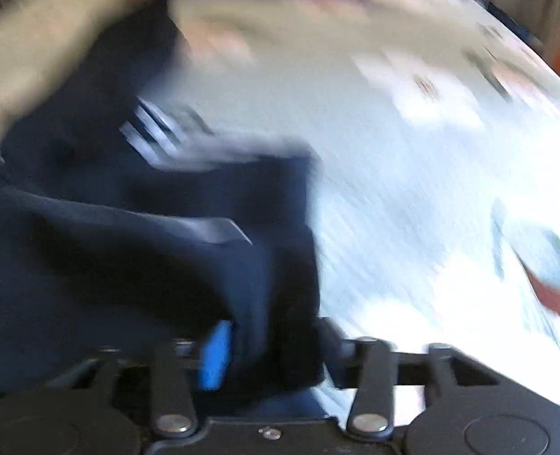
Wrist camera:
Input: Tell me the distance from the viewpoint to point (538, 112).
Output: around 46.2 cm
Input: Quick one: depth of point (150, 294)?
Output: around 15.6 cm
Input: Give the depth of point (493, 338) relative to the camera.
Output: around 22.0 cm
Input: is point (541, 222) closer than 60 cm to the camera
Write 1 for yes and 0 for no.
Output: 1
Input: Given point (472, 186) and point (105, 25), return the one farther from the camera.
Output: point (105, 25)
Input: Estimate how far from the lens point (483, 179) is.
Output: around 32.6 cm
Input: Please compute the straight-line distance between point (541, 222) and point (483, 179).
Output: around 9.0 cm
